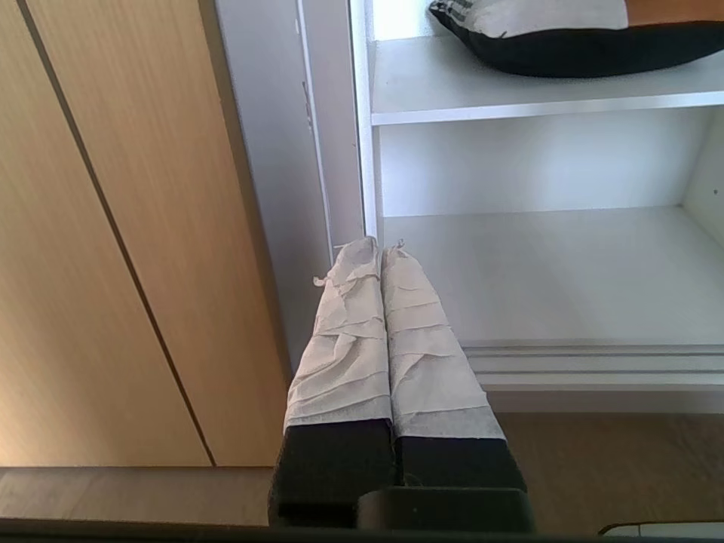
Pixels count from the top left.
Pixel <227, 361> is at a depth of 600mm.
The photo places pixel <698, 228> at a depth of 1083mm.
Pixel <180, 296> is more remote from the camera than pixel <121, 156> by 86mm.
The camera is separated from pixel <702, 437> by 812mm.
A straight line from pixel <121, 156> to pixel <698, 228> would be 1133mm long.
The distance from the camera to pixel <246, 311> comes out to 559mm.
distance from pixel <227, 361> to pixel <180, 296> is roughly 108mm
In camera coordinates, pixel <124, 409> has a depth of 647mm.
